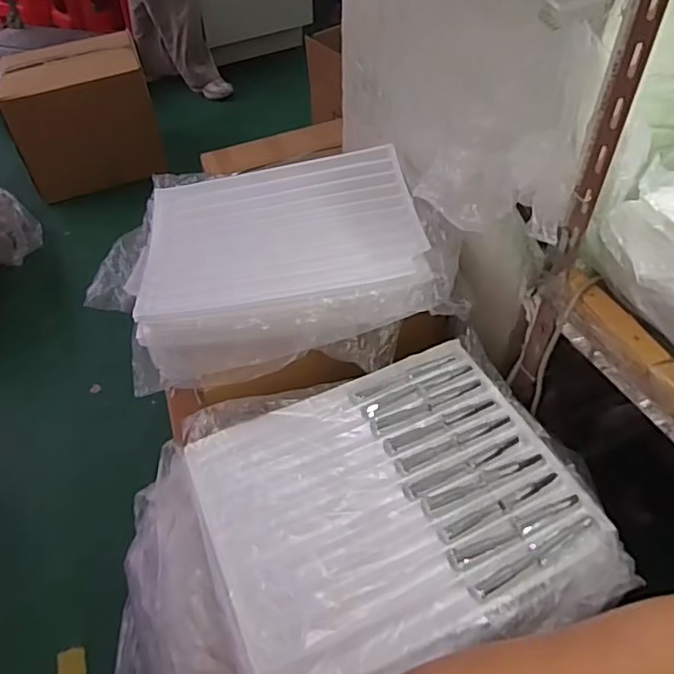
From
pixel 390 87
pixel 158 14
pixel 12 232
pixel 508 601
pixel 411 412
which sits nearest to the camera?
pixel 508 601

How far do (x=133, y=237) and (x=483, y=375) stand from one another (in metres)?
0.634

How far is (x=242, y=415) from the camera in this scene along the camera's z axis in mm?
770

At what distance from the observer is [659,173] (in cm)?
61.3

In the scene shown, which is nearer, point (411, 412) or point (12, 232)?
point (411, 412)

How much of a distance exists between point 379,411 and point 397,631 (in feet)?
0.846

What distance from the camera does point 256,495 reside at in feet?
2.372

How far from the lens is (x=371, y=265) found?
80.1 centimetres

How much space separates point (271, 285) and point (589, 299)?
395mm

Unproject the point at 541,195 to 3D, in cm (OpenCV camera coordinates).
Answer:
(20.7, -14.9, 59.3)

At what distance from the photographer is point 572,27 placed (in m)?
0.526

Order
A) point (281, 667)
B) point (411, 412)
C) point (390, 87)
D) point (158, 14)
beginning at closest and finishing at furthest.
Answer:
point (281, 667), point (411, 412), point (390, 87), point (158, 14)

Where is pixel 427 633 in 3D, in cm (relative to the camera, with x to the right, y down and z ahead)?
(8.7, 29.7, 65.1)

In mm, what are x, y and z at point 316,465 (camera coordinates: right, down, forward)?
(-31, 155, 752)

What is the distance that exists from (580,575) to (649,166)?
1.439 feet

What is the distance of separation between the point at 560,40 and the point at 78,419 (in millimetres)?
1344

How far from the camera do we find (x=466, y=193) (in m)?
0.672

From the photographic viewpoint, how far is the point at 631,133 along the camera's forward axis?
566 mm

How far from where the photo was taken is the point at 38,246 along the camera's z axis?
69.36 inches

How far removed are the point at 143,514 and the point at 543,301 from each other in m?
0.572

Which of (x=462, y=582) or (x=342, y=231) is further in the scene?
(x=342, y=231)

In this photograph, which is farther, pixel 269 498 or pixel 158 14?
pixel 158 14

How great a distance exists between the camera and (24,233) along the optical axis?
170.7 cm
